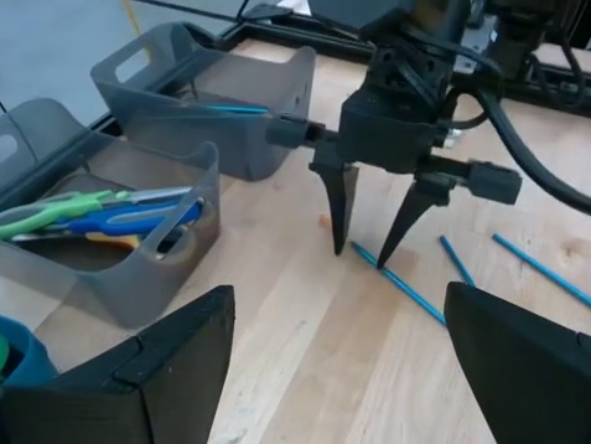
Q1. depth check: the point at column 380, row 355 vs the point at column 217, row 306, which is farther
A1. point at column 380, row 355

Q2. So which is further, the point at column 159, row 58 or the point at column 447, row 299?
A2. point at column 159, row 58

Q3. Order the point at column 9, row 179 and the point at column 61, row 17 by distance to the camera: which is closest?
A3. point at column 9, row 179

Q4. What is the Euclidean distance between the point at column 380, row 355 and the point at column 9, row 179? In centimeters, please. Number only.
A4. 34.5

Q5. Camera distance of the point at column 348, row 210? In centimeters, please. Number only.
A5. 31.8

